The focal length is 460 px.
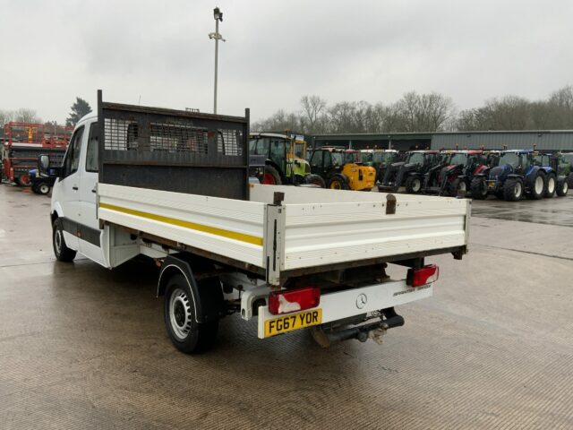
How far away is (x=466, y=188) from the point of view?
21.3m

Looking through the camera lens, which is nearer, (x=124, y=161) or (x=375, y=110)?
(x=124, y=161)

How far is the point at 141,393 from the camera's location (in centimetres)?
336

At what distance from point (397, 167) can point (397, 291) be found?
822 inches

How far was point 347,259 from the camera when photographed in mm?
3156

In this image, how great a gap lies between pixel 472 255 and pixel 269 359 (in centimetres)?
583

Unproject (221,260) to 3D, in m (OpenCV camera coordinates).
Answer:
(-0.46, 0.32, 3.24)

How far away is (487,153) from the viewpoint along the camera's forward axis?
22.3 metres

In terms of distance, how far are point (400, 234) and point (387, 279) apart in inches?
23.8

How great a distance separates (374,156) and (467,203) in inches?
1091

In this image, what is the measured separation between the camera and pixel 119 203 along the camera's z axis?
4.60 meters

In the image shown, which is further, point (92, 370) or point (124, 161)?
point (124, 161)

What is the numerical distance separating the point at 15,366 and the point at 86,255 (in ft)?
8.14

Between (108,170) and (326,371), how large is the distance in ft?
11.3

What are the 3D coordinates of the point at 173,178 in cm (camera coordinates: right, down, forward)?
(-146, -47, 597)

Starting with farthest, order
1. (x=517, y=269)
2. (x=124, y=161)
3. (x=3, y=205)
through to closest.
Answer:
(x=3, y=205) → (x=517, y=269) → (x=124, y=161)

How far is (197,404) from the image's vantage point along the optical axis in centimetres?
324

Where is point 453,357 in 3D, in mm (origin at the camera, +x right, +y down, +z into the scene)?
(1501, 1284, 4152)

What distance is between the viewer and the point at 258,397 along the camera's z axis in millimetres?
3361

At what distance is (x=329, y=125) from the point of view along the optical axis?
77.2 metres

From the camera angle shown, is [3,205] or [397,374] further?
[3,205]

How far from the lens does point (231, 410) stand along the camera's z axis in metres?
3.16

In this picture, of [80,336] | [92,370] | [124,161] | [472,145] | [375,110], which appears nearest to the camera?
[92,370]
